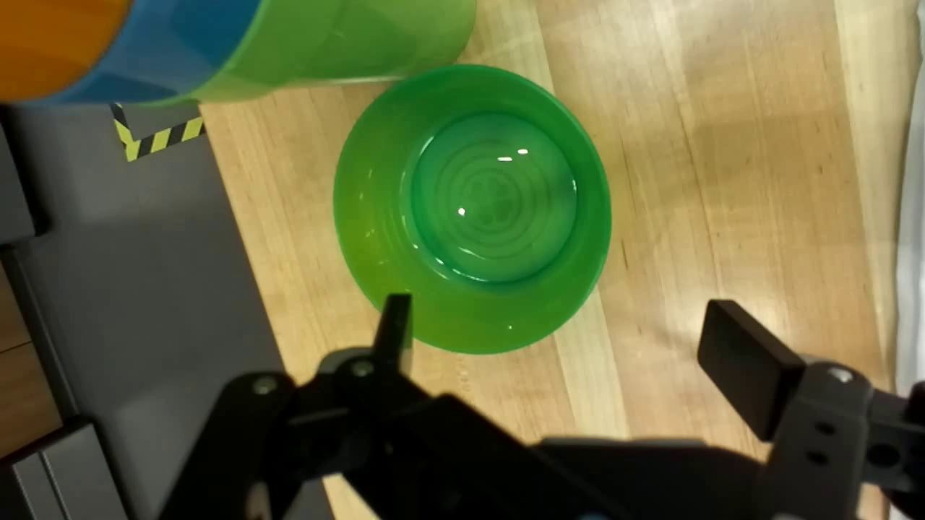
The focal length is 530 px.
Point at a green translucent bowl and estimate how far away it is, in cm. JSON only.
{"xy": [473, 193], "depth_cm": 26.5}
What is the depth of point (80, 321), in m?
1.919
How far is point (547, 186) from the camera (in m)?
0.252
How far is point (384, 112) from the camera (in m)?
0.230
